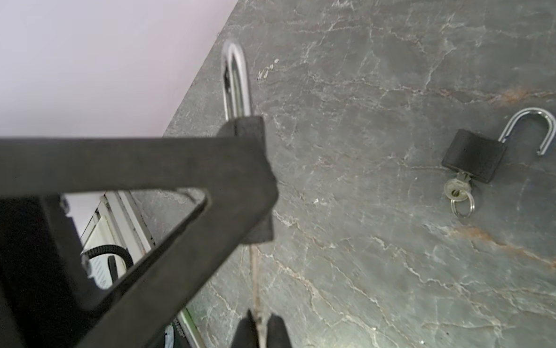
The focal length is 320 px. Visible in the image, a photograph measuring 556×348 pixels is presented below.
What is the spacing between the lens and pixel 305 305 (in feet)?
0.974

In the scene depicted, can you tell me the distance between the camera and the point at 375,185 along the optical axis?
0.288m

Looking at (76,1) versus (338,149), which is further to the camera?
(76,1)

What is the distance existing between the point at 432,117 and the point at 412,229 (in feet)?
0.296

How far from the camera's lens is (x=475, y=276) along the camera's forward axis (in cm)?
23.0

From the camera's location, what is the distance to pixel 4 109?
16.99 inches

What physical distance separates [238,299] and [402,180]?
20.2 cm

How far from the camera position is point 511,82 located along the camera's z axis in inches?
9.71

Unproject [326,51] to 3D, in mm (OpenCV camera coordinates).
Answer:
(55, -134, 363)

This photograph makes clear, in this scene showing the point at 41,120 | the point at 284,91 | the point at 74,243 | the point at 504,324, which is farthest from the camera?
the point at 41,120

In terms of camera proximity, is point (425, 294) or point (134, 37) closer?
point (425, 294)

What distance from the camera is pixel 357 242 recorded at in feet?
0.932

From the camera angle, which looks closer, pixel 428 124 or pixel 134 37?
pixel 428 124

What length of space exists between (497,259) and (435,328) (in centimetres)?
6.1

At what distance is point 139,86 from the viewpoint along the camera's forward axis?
1.725 ft

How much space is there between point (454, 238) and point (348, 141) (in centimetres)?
12.0

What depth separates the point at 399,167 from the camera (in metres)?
0.279

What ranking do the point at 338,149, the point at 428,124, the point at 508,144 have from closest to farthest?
the point at 508,144, the point at 428,124, the point at 338,149

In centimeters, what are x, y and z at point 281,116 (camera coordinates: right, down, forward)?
(0.4, -6.6, 37.8)

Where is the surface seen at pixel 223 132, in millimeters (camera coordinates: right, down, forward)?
(-14, -10, 79)

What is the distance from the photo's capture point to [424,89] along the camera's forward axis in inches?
11.17

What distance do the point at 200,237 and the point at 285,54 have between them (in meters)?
0.372

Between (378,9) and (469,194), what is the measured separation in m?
0.205
